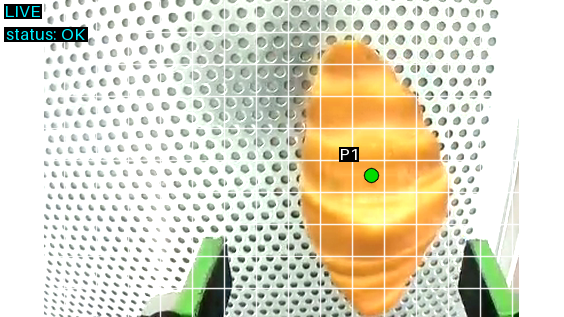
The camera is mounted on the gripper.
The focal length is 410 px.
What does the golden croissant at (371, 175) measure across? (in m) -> approx. 0.066 metres
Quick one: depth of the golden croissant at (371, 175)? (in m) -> approx. 0.163 metres
